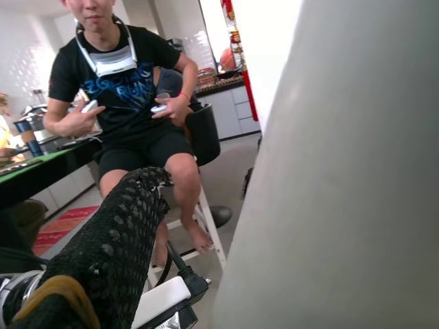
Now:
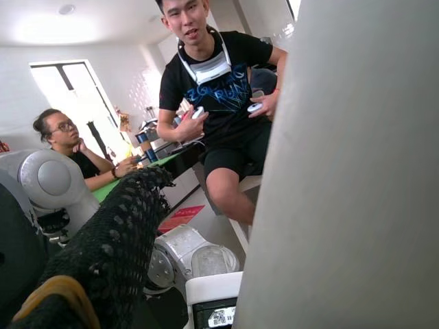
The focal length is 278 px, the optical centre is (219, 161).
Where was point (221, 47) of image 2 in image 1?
[127, 41]
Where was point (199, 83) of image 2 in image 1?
[99, 75]
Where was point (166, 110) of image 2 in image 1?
[56, 100]
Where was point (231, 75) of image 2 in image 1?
[136, 72]
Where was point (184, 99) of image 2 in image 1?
[81, 90]
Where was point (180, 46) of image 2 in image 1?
[79, 31]
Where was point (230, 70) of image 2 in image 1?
[135, 66]
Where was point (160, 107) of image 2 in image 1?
[50, 95]
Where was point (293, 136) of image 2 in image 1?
moved
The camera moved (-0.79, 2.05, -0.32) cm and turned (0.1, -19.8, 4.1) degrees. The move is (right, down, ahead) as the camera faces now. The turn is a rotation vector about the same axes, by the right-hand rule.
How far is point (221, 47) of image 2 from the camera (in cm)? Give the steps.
Same point in image 1: (127, 41)
Lens distortion: small
With the camera's turn undone = (127, 41) rotated by (-0.1, 19.8, -4.1) degrees = (218, 51)
Disparity in y = 51 - 47 = 4 px, too small to triangulate
Depth ~ 104.0 cm
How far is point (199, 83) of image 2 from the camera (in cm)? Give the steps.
Same point in image 1: (99, 75)
Lens distortion: small
With the camera's turn undone = (99, 75) rotated by (-0.1, 19.8, -4.1) degrees = (197, 87)
Disparity in y = 87 - 83 = 4 px, too small to triangulate
Depth ~ 106.3 cm
